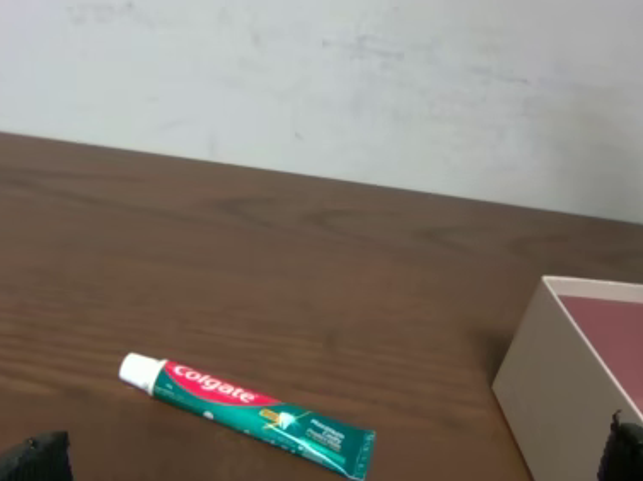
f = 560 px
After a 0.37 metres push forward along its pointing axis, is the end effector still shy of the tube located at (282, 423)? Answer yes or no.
No.

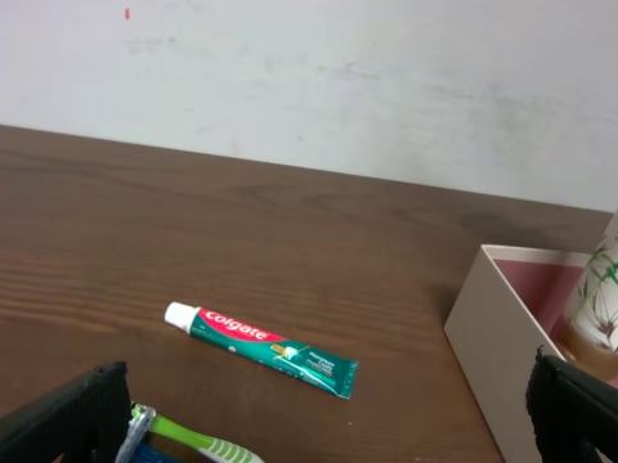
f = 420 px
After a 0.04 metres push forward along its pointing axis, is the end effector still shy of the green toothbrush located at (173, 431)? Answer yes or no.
Yes.

